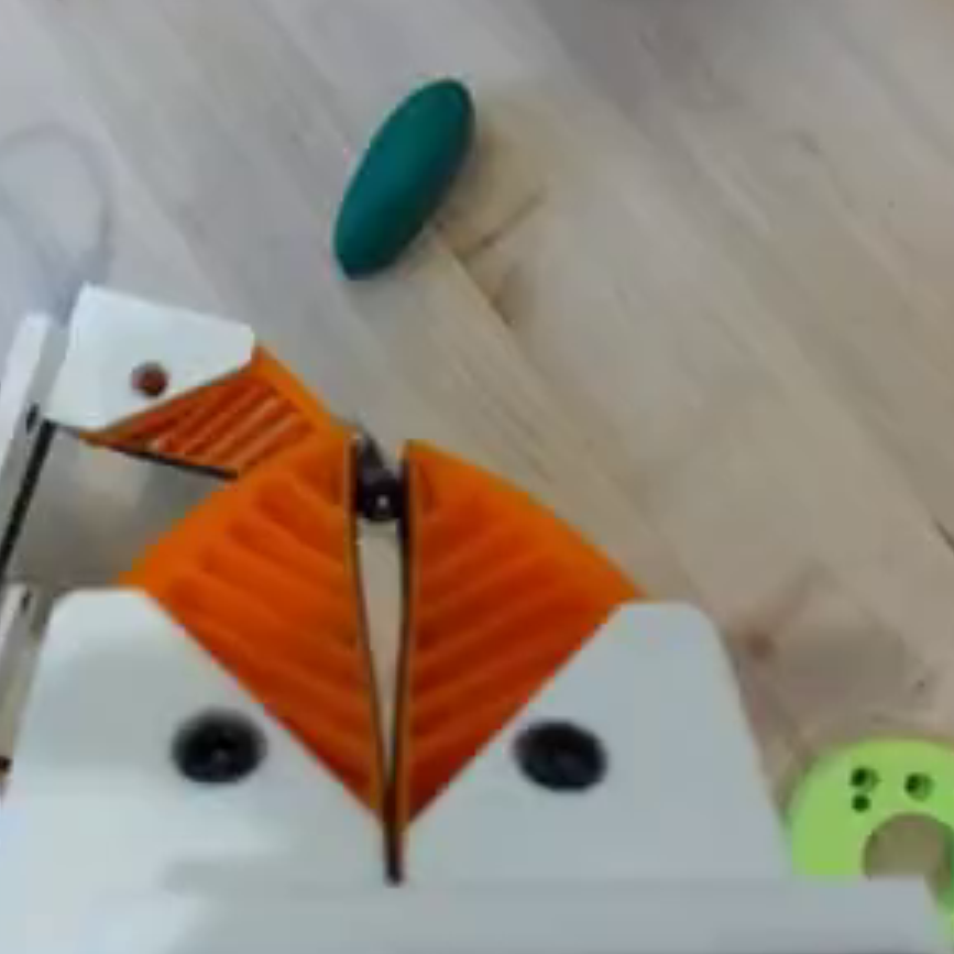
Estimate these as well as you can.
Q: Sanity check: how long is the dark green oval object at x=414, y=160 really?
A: 90 mm
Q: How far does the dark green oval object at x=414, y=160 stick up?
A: 31 mm
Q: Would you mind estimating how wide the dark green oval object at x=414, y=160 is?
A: 38 mm
